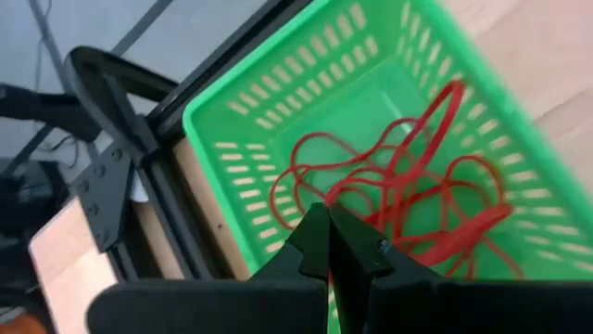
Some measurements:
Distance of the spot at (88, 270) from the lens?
9.4 inches
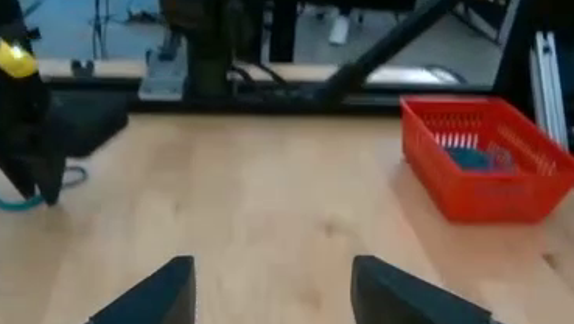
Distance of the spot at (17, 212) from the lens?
15.8 inches
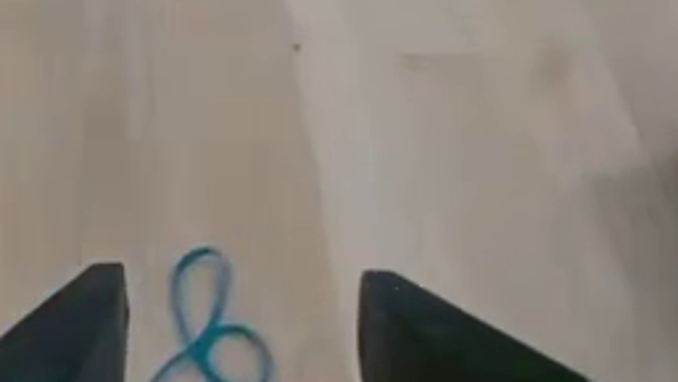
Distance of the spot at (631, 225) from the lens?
14.2 inches
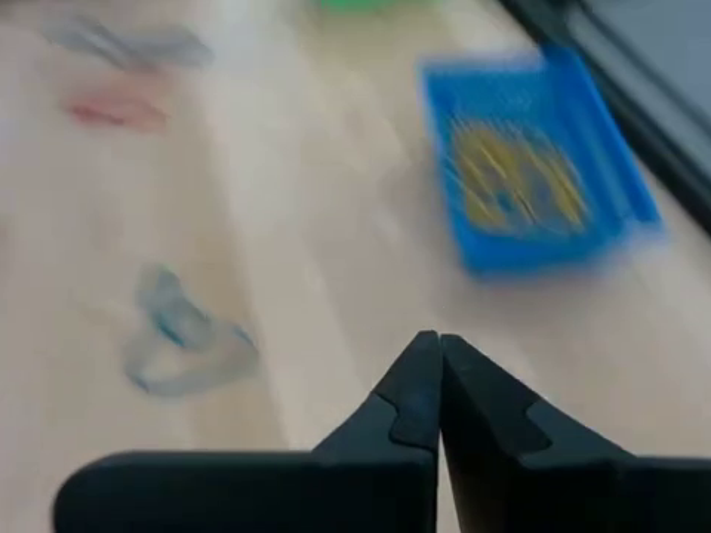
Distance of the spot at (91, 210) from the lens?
14.0 inches
